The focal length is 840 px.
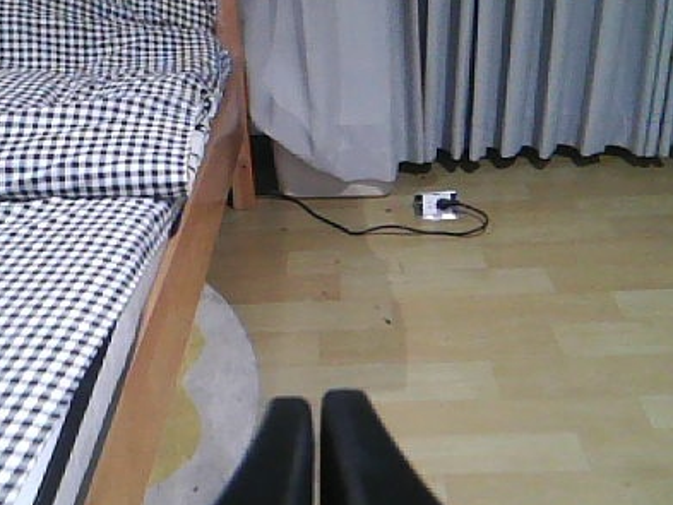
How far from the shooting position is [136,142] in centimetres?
134.0

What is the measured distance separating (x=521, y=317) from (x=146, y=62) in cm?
99.1

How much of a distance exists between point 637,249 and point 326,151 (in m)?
0.832

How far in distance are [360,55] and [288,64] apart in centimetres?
19.3

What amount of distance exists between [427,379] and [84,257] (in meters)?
0.788

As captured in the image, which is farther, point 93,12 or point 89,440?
point 93,12

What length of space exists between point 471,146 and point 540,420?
3.732 ft

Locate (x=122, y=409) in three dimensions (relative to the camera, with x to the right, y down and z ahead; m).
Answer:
(-0.256, 0.189, 1.014)

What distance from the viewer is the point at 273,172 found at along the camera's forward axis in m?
2.466

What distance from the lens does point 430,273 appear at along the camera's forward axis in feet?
6.701

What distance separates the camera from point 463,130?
2.513 m

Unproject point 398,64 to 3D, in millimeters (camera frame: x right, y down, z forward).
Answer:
(171, -523, 2362)

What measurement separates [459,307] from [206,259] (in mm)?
605

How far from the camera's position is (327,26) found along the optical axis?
222.5cm

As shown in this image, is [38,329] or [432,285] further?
[432,285]

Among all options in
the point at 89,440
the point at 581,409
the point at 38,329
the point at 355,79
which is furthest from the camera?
the point at 355,79

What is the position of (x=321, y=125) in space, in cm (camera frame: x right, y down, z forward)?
(-4.1, -34.1, 227.9)

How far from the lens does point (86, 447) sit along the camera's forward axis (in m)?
0.889

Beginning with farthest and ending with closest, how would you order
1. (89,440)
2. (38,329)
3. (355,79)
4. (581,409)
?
(355,79) > (581,409) > (38,329) > (89,440)

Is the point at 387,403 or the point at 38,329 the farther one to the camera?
the point at 387,403

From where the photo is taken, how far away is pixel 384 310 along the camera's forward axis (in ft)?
6.227

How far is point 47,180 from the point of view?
129.2cm

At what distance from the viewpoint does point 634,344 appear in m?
1.762
